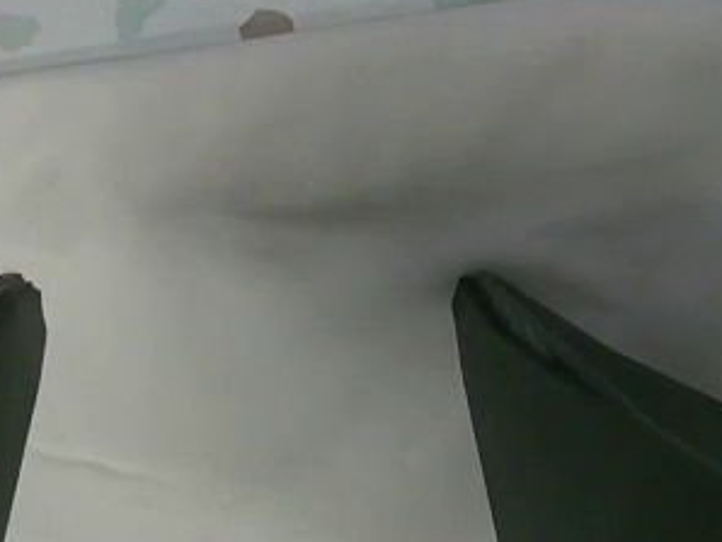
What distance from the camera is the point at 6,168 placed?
19.4cm

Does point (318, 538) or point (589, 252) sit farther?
point (318, 538)

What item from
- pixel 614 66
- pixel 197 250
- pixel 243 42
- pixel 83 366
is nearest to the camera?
pixel 614 66

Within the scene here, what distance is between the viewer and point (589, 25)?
135 millimetres

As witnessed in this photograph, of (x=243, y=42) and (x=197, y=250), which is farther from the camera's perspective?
(x=197, y=250)

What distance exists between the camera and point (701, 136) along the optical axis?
0.135m

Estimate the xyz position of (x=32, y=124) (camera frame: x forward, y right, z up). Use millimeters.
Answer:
(187, -67, 30)

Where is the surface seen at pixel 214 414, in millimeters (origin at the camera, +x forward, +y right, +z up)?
(193, -30, -29)

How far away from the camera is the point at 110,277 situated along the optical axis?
19.2 cm

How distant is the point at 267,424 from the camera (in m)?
0.187

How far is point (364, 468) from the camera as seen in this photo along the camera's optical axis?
0.181 meters

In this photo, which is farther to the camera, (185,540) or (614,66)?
(185,540)

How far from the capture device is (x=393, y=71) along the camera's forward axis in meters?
0.150

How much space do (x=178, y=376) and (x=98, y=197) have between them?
0.040m

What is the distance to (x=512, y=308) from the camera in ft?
0.424

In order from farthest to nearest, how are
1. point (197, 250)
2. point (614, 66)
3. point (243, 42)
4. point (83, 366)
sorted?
point (83, 366) → point (197, 250) → point (243, 42) → point (614, 66)

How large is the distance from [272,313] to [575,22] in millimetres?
76

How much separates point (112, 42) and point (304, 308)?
6.1 centimetres

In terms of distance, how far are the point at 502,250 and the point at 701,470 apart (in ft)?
0.258

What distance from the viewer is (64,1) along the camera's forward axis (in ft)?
0.566

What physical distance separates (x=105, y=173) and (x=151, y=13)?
0.035m

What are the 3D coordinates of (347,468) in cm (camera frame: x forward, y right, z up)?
(18.2, -0.3, -3.6)

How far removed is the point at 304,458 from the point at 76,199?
0.068m
